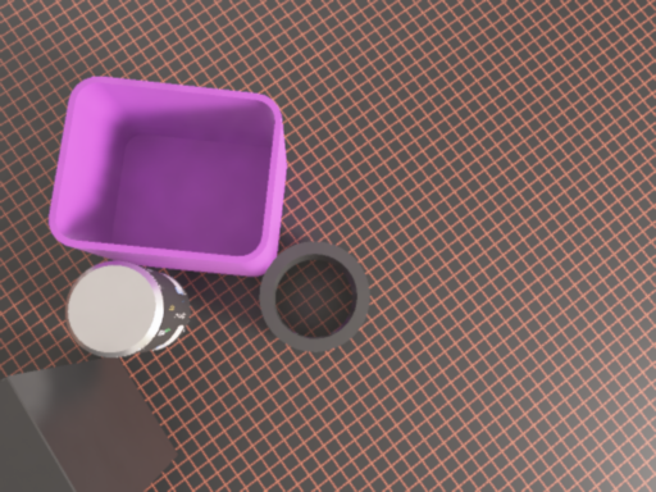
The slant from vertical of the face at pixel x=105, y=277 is 90 degrees.
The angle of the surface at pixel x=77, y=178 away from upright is 0 degrees.
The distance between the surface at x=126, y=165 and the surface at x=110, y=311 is 18.2cm.
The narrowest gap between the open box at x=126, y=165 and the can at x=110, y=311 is 0.6cm.
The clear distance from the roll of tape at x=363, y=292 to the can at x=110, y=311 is 7.0cm.
